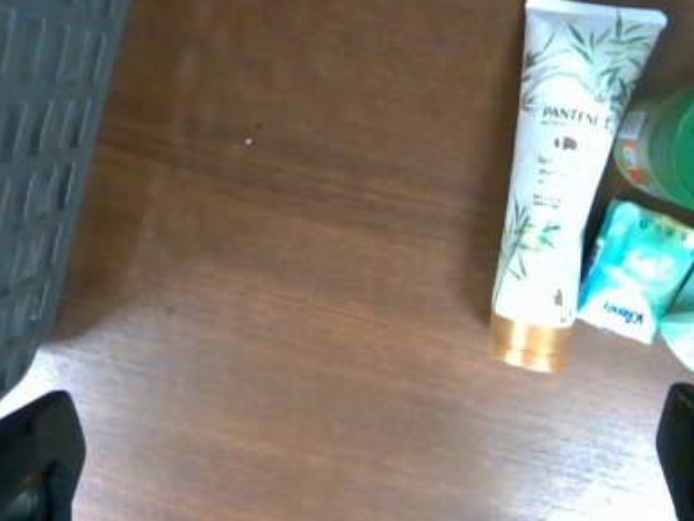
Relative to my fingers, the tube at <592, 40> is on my right.
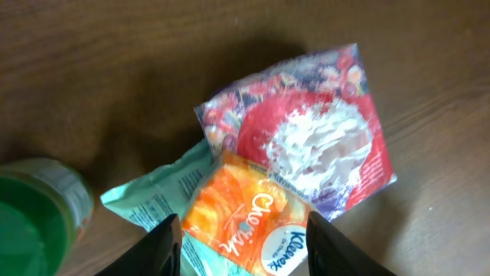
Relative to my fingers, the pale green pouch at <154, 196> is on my left.
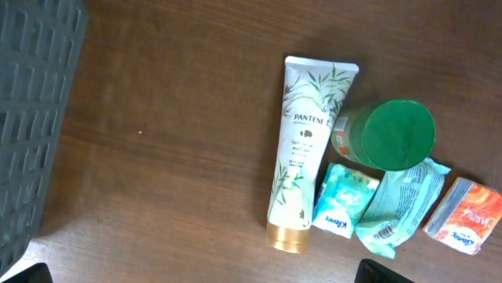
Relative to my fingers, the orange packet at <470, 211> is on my right.
